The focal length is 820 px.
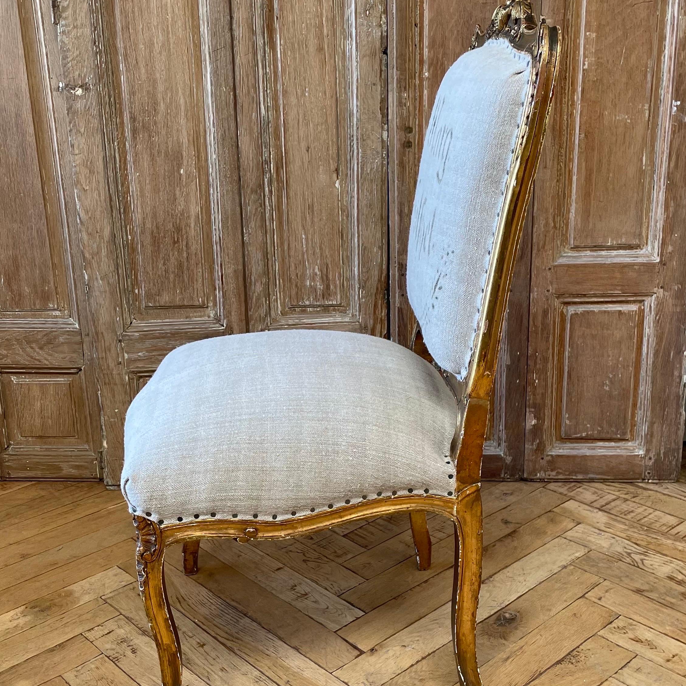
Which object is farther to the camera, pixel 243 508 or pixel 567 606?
pixel 567 606

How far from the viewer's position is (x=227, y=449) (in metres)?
1.08

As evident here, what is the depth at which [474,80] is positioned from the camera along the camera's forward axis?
3.96ft

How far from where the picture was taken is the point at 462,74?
130cm

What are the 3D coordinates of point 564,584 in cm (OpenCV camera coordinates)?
(43, 47, 158)

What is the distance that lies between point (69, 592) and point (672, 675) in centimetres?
112

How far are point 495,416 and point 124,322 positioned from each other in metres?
0.93

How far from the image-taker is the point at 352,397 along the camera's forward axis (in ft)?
3.74

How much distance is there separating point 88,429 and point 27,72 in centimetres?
85

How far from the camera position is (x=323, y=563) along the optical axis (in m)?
1.68

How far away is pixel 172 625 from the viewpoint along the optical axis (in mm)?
1145

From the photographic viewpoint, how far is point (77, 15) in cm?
178

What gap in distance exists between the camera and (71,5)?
1.78m

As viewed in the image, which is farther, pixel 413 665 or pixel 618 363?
pixel 618 363

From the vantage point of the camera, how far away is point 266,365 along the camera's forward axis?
124 centimetres

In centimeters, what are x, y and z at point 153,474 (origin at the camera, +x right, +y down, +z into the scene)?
(-25, 17, 107)

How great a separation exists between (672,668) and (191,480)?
88cm

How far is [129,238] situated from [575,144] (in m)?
1.04

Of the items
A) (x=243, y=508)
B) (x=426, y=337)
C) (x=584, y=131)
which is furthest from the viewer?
(x=584, y=131)

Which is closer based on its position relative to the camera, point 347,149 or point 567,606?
point 567,606

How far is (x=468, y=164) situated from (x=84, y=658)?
104cm

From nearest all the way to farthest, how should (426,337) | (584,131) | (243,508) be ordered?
(243,508), (426,337), (584,131)

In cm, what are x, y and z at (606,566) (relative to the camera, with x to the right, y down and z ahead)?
(53, 45, 164)
